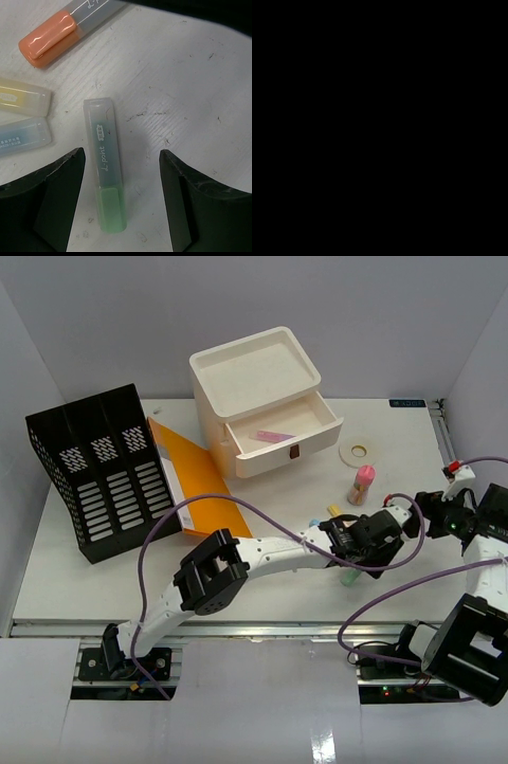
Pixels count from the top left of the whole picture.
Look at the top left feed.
Operator: tool tip to the blue highlighter at (7,139), distance please
(A) 4.2cm
(B) 18.9cm
(C) 8.9cm
Robot: (C) 8.9cm
Operator: How far into the scene is the green highlighter at (104,168), counting from the camera?
(A) 17.0cm
(B) 78.8cm
(C) 36.6cm
Robot: (A) 17.0cm
Operator: Left/right offset of the green highlighter at (104,168) with respect to the end effector?
Robot: left by 1.5cm
